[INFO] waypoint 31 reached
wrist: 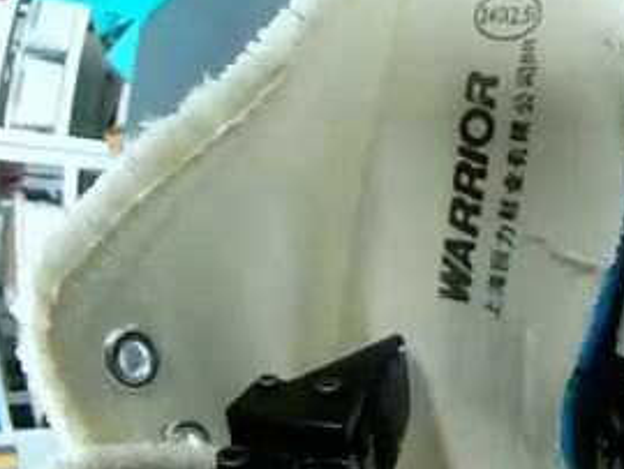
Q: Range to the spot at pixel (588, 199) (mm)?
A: 84 mm
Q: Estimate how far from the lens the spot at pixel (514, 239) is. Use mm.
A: 95 mm
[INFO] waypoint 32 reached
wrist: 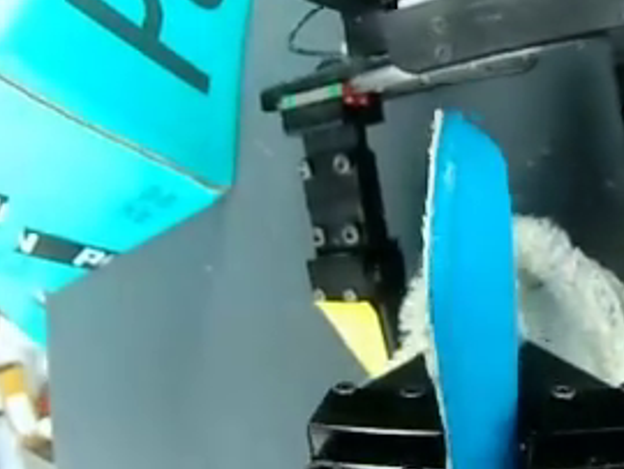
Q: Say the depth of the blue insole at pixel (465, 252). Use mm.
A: 87 mm
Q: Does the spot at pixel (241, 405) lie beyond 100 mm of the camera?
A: yes
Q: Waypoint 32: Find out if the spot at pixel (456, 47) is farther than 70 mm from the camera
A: yes
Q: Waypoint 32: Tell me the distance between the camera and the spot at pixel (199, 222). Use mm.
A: 285 mm
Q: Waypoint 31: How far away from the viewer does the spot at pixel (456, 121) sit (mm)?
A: 102 mm
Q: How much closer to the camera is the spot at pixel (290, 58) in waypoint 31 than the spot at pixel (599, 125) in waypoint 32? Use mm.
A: 50 mm
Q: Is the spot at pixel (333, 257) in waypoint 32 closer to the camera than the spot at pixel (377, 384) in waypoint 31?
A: no
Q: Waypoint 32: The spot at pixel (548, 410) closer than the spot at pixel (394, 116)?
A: yes
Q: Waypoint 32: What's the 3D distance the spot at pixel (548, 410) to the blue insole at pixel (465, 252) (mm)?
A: 34 mm
